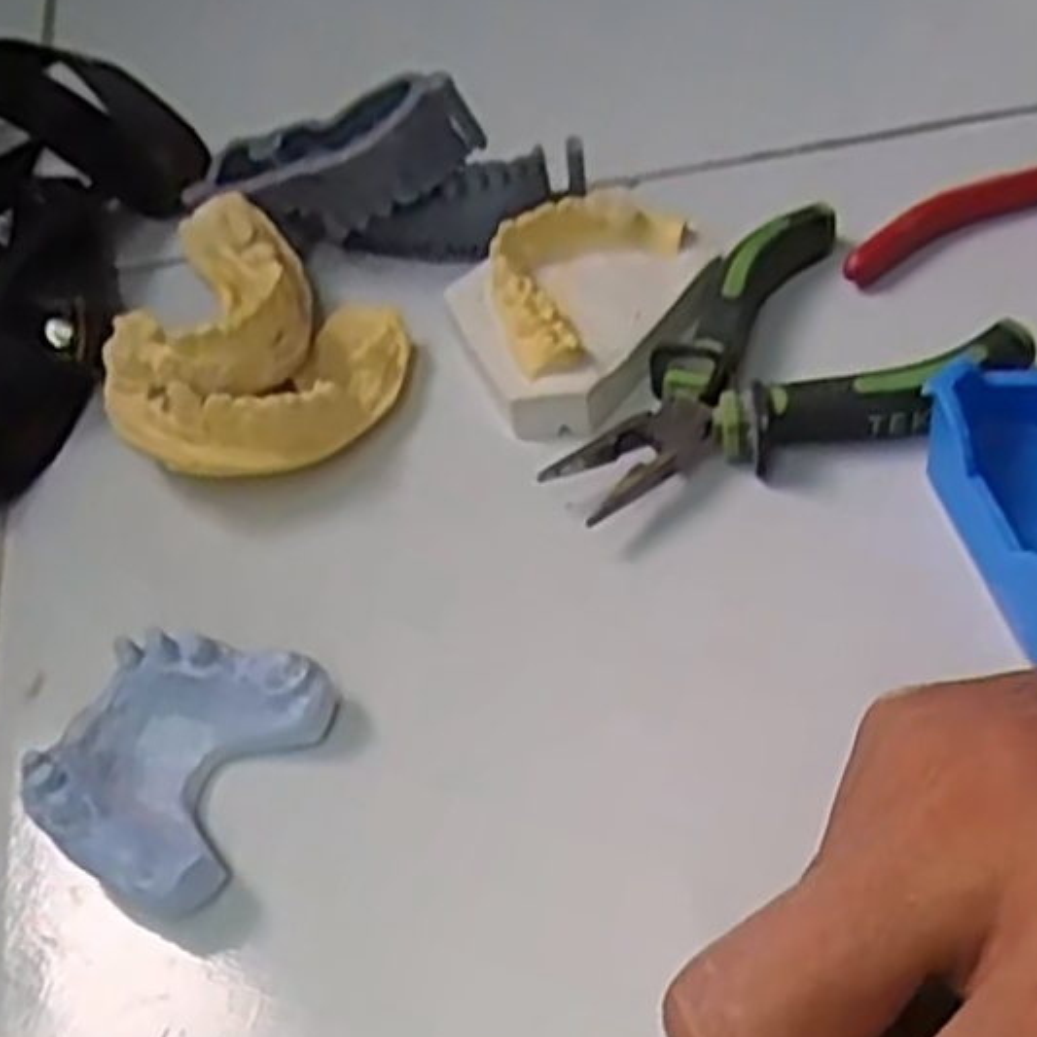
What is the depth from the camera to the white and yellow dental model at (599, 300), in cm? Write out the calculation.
Edge pixels: (692, 226), (514, 432)
True size parallel to the image plane ≈ 6.8 cm
Apparent size = √((692 − 514)² + (432 − 226)²) = 272 px
Focal length ≈ 1320 px
Distance = focal length × true size / apparent size = 1320 × 6.8 / 272 = 33.0 cm
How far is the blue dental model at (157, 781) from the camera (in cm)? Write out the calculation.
Edge pixels: (298, 653), (127, 902)
True size parallel to the image plane ≈ 6.1 cm
Apparent size = √((298 − 127)² + (902 − 653)²) = 302 px
Distance = focal length × true size / apparent size = 1320 × 6.1 / 302 = 26.7 cm
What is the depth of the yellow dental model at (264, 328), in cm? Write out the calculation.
Edge pixels: (178, 230), (399, 398)
True size parallel to the image plane ≈ 6.7 cm
Apparent size = √((399 − 178)² + (398 − 230)²) = 278 px
Distance = focal length × true size / apparent size = 1320 × 6.7 / 278 = 31.8 cm
